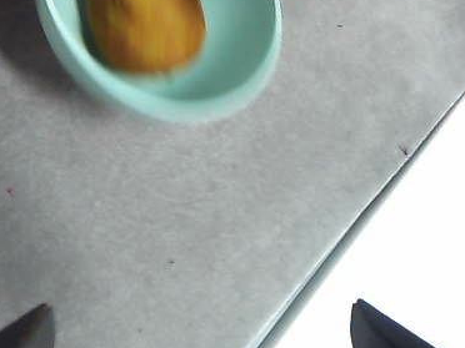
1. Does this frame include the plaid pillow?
No.
2. How much reach is still needed along the approach axis to get level with the bowl seen at (x=245, y=5) in cm? Don't guess: give "missing" if it isn't shown.
Roughly 24.0 cm.
